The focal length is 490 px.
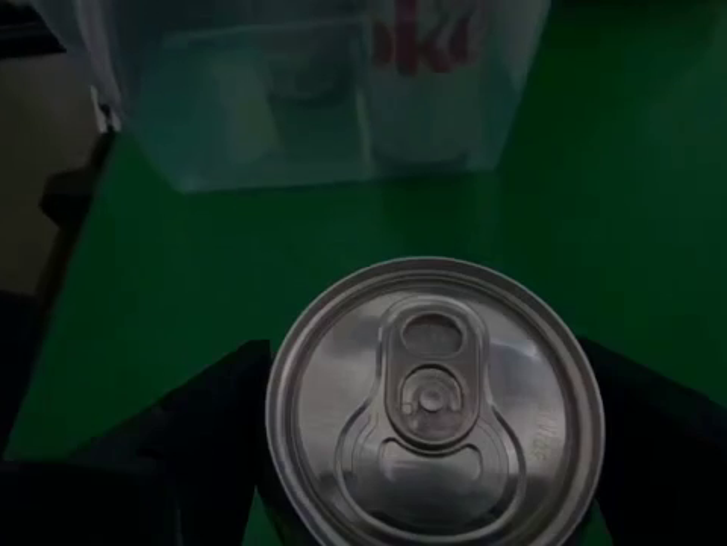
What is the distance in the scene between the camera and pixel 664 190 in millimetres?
277

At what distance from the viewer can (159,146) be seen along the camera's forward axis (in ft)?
0.909

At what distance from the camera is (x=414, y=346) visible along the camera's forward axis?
0.102 metres

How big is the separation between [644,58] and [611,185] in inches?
4.72

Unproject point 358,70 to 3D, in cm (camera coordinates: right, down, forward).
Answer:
(-0.3, -9.6, 23.4)

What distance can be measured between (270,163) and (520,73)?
0.144m

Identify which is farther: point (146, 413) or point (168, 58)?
point (168, 58)

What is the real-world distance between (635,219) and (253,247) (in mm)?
213

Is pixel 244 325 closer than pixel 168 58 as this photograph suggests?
No

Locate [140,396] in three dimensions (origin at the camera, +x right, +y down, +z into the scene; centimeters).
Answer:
(-11.2, 6.2, 24.5)

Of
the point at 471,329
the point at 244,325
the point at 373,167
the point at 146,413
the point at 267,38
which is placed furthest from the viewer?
the point at 373,167

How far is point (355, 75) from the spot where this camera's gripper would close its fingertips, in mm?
171

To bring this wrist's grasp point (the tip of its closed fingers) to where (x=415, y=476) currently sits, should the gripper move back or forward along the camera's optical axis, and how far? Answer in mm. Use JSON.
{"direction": "back", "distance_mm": 23}

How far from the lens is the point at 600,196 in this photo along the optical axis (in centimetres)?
27.9

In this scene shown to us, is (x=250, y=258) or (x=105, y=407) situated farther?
(x=250, y=258)

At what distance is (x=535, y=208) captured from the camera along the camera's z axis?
0.280 meters

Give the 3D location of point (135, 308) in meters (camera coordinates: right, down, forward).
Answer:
(-0.126, 0.020, 0.273)

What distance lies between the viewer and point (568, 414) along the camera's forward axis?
0.296 ft

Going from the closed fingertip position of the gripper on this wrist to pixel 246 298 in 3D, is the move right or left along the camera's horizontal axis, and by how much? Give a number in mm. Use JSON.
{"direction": "left", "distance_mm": 74}

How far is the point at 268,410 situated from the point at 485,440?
40 millimetres

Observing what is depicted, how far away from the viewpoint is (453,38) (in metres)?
0.219

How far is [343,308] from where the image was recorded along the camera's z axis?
4.16 inches

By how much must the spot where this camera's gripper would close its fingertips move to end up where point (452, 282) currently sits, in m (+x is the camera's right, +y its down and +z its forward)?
(0.010, -0.017, 0.000)

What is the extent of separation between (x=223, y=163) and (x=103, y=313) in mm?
108

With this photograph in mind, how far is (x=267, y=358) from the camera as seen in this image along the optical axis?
0.095 metres

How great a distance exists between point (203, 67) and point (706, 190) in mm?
274

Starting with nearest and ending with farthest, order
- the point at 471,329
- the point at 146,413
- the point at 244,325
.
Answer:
the point at 146,413
the point at 471,329
the point at 244,325
